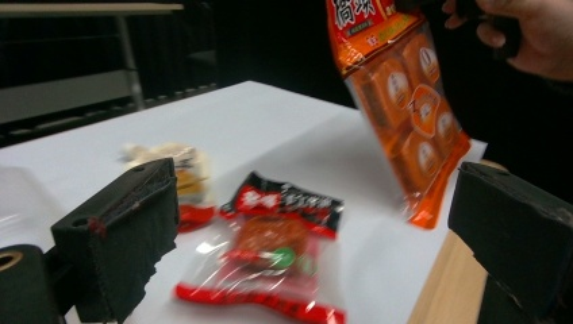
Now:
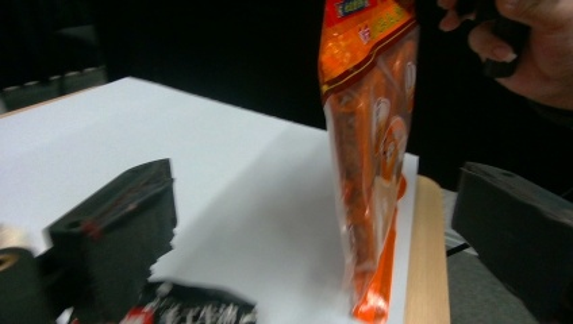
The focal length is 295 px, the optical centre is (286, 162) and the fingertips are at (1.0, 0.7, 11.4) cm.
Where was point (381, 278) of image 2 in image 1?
[432, 205]
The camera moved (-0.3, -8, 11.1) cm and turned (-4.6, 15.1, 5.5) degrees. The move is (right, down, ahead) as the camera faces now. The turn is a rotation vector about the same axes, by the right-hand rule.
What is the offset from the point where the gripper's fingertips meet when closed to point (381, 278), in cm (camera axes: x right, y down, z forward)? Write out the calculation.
In image 1: (432, 205)
Lens distortion: small
Without the rotation = (432, 205) rotated by (4.6, -15.1, -5.5) degrees = (346, 169)
Shift in y = 169 - 278 = -109 px
Pixels from centre = 169 - 162 = 7 px
Depth = (focal length × move down - pixels from centre × move ahead) / shift = (295 × (-8) - 7 × 11.1) / (-109) = (-2360 - 77.7) / (-109) = -2437.7 / (-109) = 22.4 cm
Right of the camera = (x - centre x) × depth / focal length = (381 - 286) × 22.4 / 295 = 7.2 cm
Down from the camera = (y - centre y) × depth / focal length = (278 - 162) × 22.4 / 295 = 8.8 cm
From the fingertips = (right, down, depth) - fingertips = (7.2, 8.8, 22.4) - (1.0, 0.7, 11.4) = (6.2, 8.1, 11.0) cm
If I closed now, would that point be between the fingertips? no
